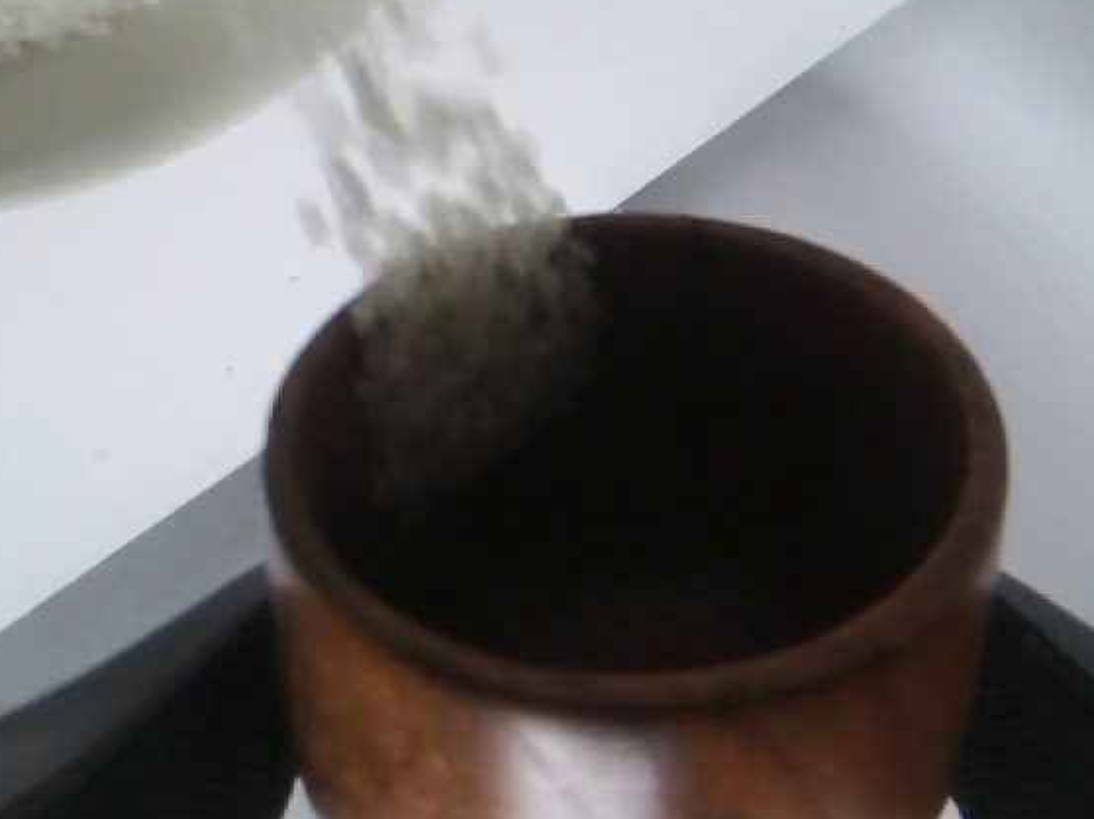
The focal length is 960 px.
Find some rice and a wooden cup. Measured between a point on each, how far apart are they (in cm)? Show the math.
Rice: pixel (40, 12), depth ≈ 14.1 cm
Wooden cup: pixel (624, 712), depth ≈ 6.7 cm
Gap in the image plane ≈ 11.5 cm
Depth gap = 14.1 − 6.7 = 7.4 cm
Total distance = √(gap in the image plane² + depth gap²) = √(11.5² + 7.4²) = 13.7 cm
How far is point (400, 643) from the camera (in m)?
0.072
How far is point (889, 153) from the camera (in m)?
0.468
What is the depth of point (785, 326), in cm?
11.4
